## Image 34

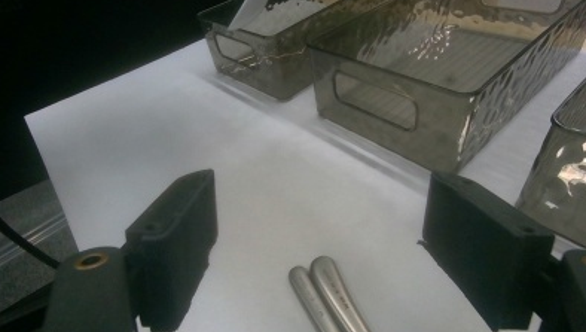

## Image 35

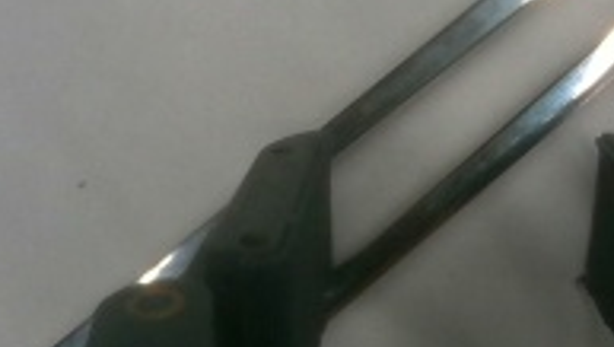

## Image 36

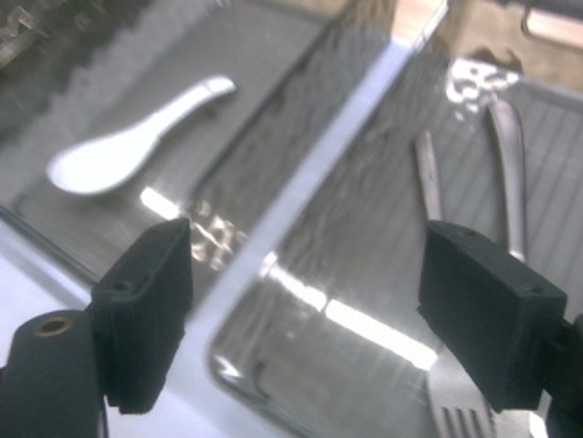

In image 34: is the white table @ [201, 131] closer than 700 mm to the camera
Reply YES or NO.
YES
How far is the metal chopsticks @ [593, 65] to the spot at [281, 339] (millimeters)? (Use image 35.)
68
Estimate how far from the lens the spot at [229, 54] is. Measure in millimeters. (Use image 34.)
396
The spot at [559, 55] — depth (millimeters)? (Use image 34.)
298
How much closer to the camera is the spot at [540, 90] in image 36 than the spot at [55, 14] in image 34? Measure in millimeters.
650
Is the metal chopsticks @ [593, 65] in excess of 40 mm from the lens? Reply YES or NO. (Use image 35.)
YES
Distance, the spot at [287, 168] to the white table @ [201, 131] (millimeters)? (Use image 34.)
121
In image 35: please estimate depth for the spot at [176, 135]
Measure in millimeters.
116
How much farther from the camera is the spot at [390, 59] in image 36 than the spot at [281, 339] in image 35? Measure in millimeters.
222
